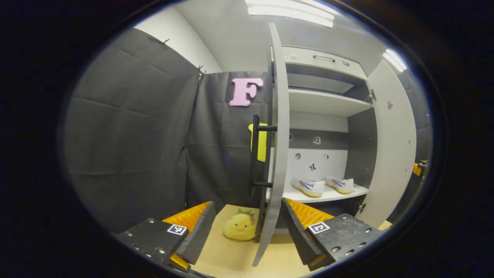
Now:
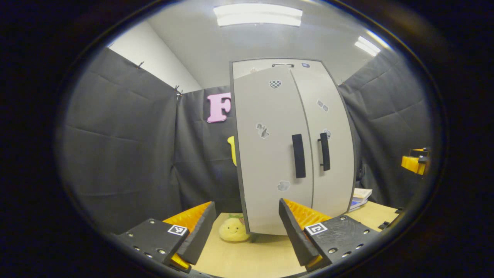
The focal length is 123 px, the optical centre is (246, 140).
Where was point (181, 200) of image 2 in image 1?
[187, 186]
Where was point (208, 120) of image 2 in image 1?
[230, 103]
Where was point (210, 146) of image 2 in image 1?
[228, 131]
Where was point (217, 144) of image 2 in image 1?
[236, 130]
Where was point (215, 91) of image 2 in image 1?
[241, 75]
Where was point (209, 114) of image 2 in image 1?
[232, 97]
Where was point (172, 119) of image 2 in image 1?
[192, 99]
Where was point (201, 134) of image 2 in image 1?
[220, 116]
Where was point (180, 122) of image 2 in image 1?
[199, 103]
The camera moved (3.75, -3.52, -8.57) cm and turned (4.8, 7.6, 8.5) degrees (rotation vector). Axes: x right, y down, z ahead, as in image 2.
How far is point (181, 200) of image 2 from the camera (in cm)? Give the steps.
In image 1: (187, 186)
Lens distortion: too large to triangulate
Estimated depth ≈ 99.7 cm
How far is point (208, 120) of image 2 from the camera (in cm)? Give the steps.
In image 1: (230, 103)
Lens distortion: too large to triangulate
Estimated depth ≈ 119.1 cm
